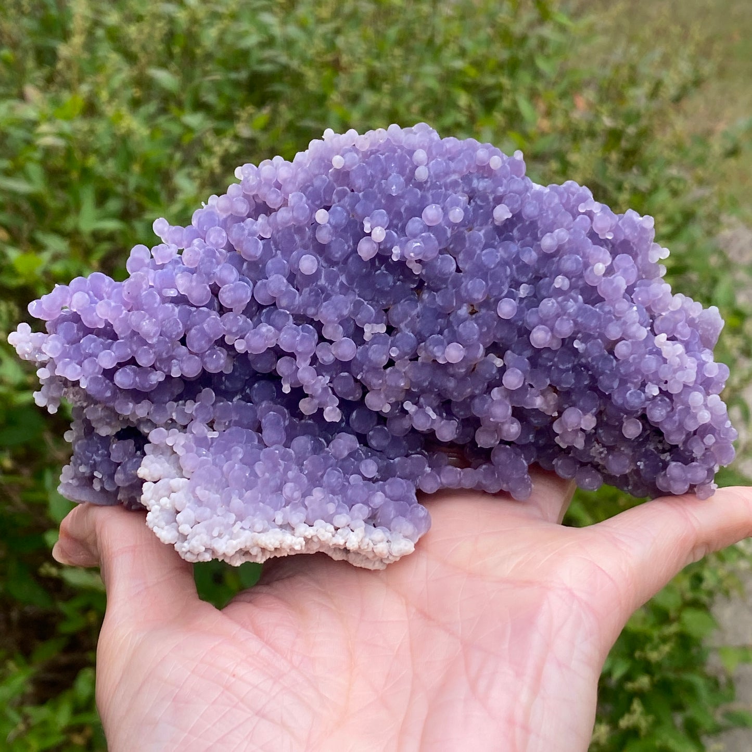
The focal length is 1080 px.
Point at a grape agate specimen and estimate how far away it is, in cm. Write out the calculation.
Pixel: (378, 351)
Endpoints: (40, 377), (719, 324)
Size in pixels = √((719 − 40)² + (377 − 324)²) = 681 px
Physical size ≈ 14.3 cm
Depth = focal length × physical size ÷ size in pixels = 1080 × 14.3 ÷ 681 = 22.7 cm
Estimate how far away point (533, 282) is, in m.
0.227
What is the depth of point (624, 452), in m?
0.236
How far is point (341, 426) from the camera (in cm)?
23.6
